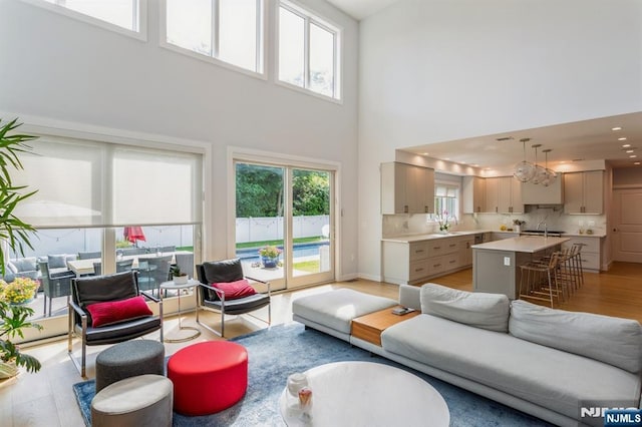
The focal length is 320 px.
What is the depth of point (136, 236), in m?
4.227
